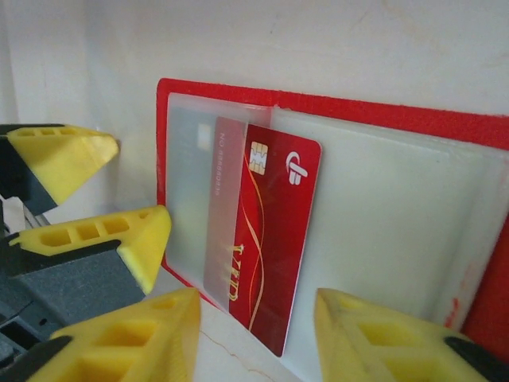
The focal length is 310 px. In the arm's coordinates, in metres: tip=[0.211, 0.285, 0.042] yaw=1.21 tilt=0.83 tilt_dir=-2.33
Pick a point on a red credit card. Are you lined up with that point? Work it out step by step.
Red credit card: at (274, 239)
Going straight down, the gripper lands at: (313, 274)
Gap right in the image ≈ -0.018 m
Gap up in the image ≈ 0.010 m
Image right, in the arm's axes = (cos(yaw), sin(yaw)) = (cos(1.21), sin(1.21)) = (0.353, 0.936)
Image up, in the arm's axes = (-sin(yaw), cos(yaw)) = (-0.936, 0.353)
Move = gap right × image right + gap up × image up = -0.018 × (0.353, 0.936) + 0.010 × (-0.936, 0.353) = (-0.016, -0.013) m
New position = tip + move = (0.211, 0.285) + (-0.016, -0.013) = (0.195, 0.272) m
Distance to move = √((-0.016)² + (-0.013)²) = 0.021 m
Lined up (within 0.02 m)? 0.021 ≥ 0.02, so no
